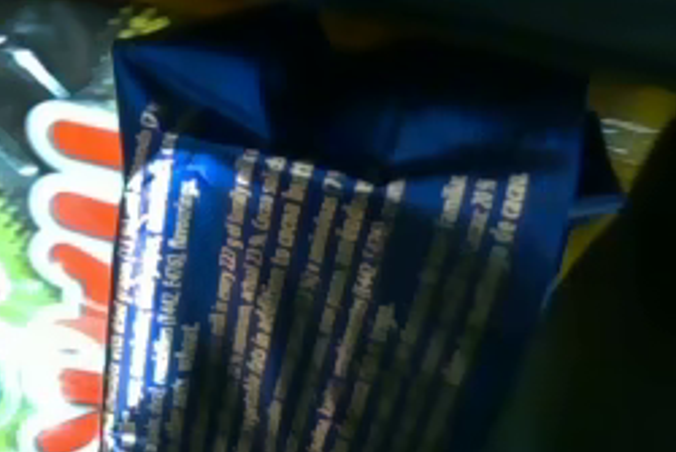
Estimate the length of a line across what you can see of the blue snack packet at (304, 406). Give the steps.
Actual span ≈ 3.0 cm
Edge pixels: (108, 400), (495, 412)
Apparent span = √((495 - 108)² + (412 - 400)²) = 387 px
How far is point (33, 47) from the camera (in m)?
0.085
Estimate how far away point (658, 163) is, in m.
0.087
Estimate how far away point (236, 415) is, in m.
0.068
